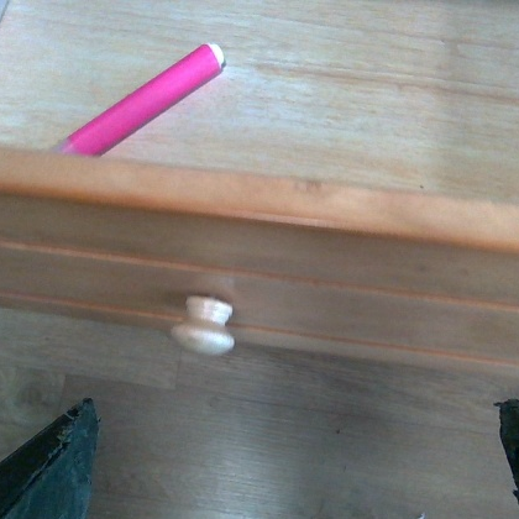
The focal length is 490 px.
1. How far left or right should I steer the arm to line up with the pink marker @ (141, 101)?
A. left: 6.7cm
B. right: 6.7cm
A. left: 6.7cm
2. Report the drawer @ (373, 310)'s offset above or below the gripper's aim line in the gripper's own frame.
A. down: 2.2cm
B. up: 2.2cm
A. down: 2.2cm
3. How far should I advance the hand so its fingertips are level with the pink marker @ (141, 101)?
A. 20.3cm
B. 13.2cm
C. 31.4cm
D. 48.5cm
A. 20.3cm
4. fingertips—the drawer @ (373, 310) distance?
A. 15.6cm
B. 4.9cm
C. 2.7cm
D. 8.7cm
D. 8.7cm
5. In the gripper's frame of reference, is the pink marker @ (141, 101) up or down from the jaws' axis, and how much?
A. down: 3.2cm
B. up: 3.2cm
B. up: 3.2cm
